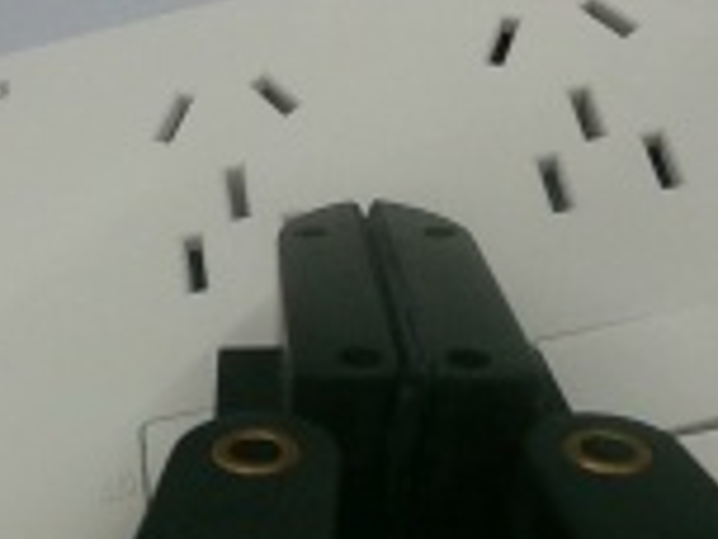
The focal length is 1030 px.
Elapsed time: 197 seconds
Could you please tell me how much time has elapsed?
197 seconds

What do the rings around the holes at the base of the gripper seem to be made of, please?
They seem to be made of a brass-coloured metal.

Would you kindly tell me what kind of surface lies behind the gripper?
It is a pale, off-white surface with narrow slots in it.

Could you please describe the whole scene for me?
A dark gripper with its two jaws nearly closed reaches up from the bottom of the view. Beyond it is a pale, whitish surface with several narrow dark slots set at different angles. The picture is rather blurry and dimly lit.

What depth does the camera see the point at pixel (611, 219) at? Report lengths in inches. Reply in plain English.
The picture puts the point at pixel (611, 219) at a depth of 5.0 inches.

